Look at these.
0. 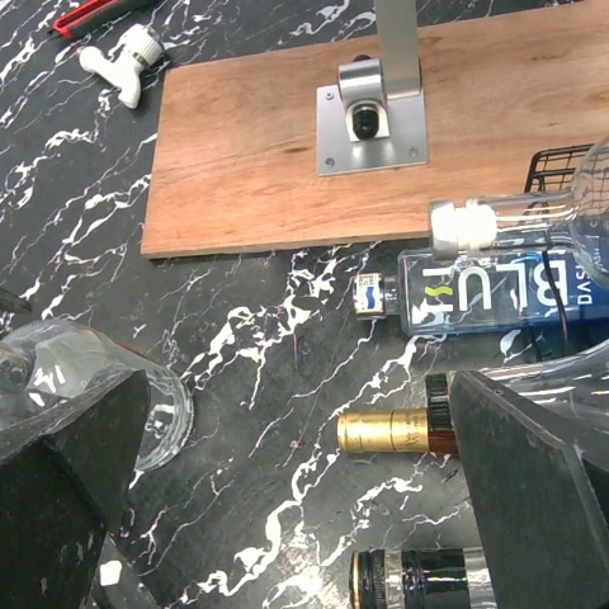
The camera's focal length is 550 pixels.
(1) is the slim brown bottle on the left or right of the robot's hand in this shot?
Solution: Right
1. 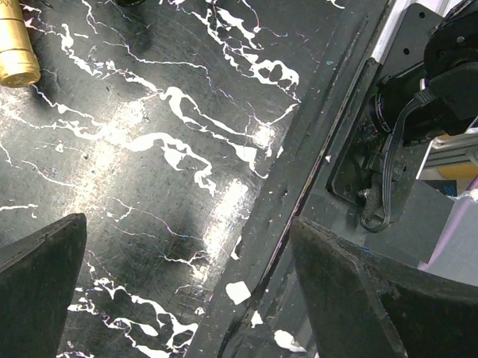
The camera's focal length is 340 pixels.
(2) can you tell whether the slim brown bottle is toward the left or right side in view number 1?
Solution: Left
